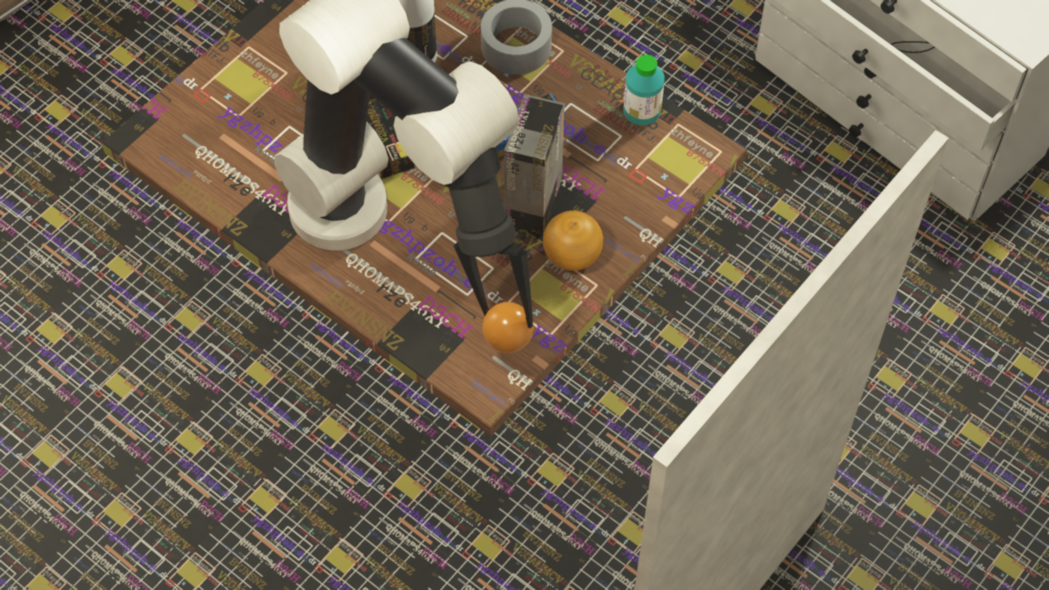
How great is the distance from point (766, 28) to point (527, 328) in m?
1.585

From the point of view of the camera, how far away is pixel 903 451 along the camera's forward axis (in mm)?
3474

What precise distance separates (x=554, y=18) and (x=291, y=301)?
87.9cm

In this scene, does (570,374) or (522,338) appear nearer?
(522,338)

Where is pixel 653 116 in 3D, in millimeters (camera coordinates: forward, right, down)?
(2741, 189, -263)

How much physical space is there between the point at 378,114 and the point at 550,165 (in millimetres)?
306

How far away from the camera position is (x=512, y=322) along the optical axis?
2.436 meters

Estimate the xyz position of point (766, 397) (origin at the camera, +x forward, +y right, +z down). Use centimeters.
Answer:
(242.0, 31.4, 13.4)

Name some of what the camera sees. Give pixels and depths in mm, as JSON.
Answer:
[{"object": "box", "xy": [534, 163], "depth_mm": 2509}]

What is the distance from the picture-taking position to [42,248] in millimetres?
3699

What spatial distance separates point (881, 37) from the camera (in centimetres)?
359.5

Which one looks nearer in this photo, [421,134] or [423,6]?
[421,134]

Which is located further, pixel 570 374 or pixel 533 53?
pixel 570 374

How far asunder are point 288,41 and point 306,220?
42.6cm

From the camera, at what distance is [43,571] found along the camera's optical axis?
334.5 cm

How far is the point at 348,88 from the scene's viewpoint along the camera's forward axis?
7.562 feet

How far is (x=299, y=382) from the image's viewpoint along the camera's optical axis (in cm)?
354.4

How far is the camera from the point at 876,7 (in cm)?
363.3
